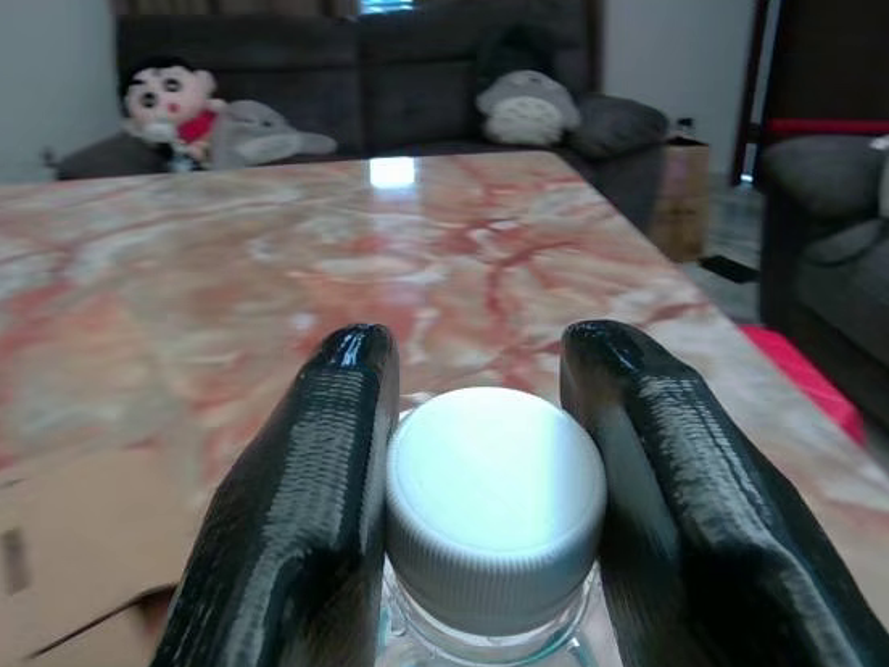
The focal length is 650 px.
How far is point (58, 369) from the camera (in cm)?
39.3
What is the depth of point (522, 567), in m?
0.069
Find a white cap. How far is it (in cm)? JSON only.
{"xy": [495, 474], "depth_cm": 7.8}
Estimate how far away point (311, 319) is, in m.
0.440
